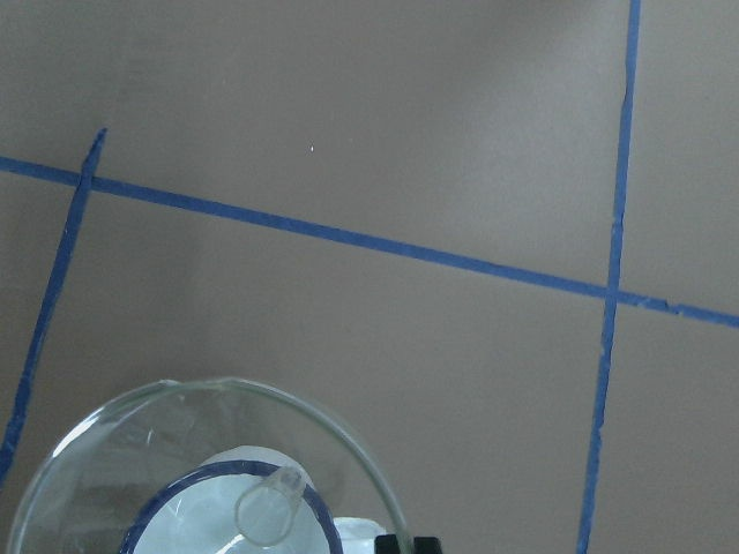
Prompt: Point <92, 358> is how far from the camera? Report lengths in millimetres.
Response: 358mm

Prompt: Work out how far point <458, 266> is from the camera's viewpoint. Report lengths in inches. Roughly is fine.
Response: 16in

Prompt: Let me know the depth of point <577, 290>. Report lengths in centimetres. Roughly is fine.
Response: 42cm

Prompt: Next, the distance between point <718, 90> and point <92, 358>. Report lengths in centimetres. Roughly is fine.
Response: 55cm

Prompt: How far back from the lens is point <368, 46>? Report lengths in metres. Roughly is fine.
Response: 0.42m

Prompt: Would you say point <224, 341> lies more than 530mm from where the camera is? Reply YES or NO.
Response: NO

